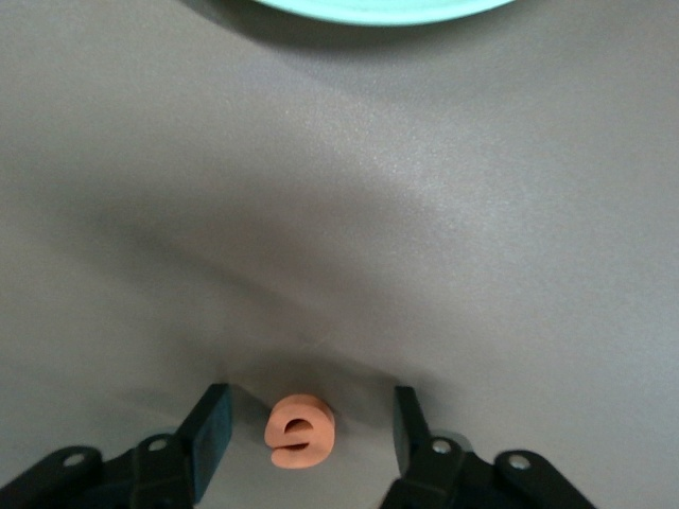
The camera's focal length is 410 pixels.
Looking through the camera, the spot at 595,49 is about 0.138m away.
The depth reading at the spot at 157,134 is 0.138m.
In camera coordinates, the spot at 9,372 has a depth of 0.149m.
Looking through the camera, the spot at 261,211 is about 0.143m away.
